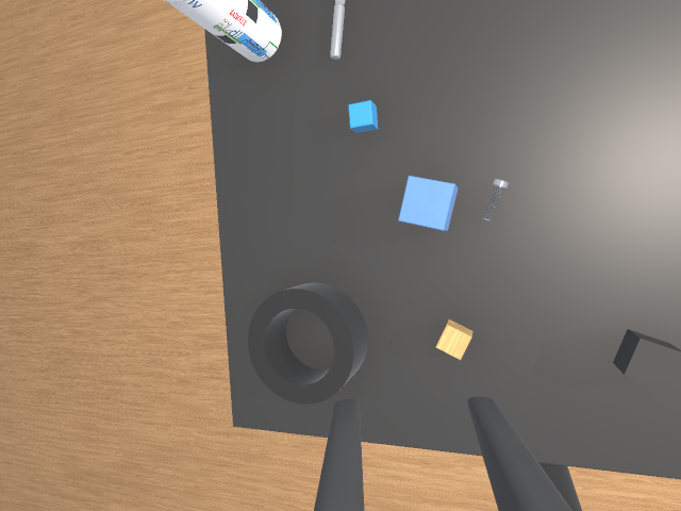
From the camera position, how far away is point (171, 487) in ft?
5.152

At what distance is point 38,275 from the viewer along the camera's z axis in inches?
69.02

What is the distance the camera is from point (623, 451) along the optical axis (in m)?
0.357

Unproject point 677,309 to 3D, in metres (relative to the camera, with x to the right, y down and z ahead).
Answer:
(0.277, 0.044, 0.337)

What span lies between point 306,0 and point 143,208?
4.314 ft

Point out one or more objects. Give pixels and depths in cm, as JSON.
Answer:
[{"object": "bolt", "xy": [495, 197], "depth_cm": 37.2}, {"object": "cube", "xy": [428, 202], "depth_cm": 36.0}, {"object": "can", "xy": [236, 25], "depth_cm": 37.9}, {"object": "block", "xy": [454, 340], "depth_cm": 37.6}]

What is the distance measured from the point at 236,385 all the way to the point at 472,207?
1.101 ft

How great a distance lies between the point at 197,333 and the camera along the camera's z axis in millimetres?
1487

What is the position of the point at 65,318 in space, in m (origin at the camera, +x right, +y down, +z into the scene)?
(-1.147, 0.264, 1.714)

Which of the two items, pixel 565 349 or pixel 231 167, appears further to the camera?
pixel 231 167

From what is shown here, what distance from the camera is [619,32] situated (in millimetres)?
340

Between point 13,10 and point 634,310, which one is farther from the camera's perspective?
point 13,10

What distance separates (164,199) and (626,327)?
4.849 ft

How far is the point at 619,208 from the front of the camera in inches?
13.66

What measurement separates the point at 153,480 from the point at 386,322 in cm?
162.5

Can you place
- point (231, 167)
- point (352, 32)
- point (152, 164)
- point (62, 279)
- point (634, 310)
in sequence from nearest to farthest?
point (634, 310) < point (352, 32) < point (231, 167) < point (152, 164) < point (62, 279)

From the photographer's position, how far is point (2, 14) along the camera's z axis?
1735 millimetres

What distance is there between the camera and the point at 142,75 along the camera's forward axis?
4.932 ft
